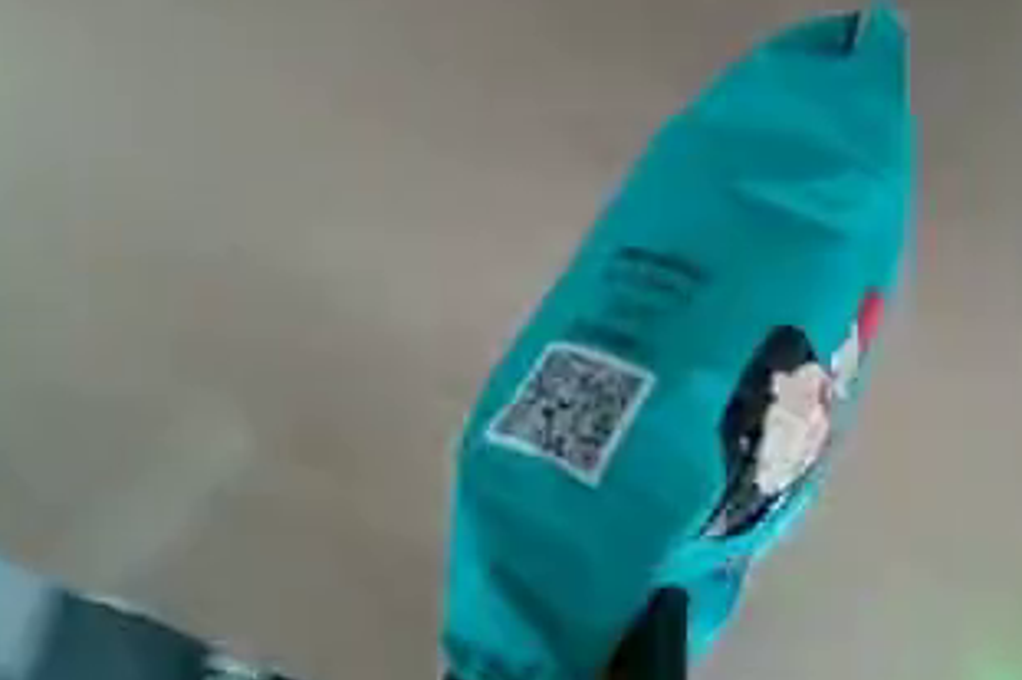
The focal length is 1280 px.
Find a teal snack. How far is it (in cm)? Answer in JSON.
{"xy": [652, 431], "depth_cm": 14.6}
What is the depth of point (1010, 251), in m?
0.549
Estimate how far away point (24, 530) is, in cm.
74.7
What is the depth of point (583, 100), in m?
0.507
